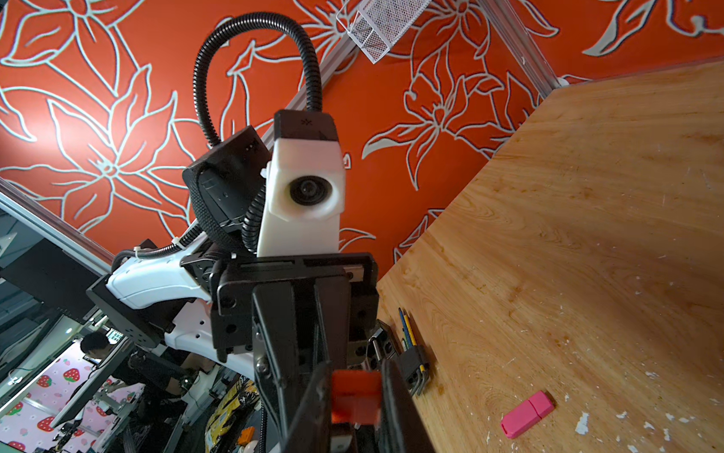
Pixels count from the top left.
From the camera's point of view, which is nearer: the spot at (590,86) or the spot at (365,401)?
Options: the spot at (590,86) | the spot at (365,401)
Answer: the spot at (365,401)
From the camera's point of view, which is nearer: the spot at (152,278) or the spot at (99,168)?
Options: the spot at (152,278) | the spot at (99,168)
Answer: the spot at (152,278)
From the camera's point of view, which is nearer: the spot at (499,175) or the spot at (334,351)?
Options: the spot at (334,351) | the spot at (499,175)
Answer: the spot at (334,351)
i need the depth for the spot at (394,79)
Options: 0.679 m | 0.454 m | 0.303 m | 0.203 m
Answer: 0.679 m
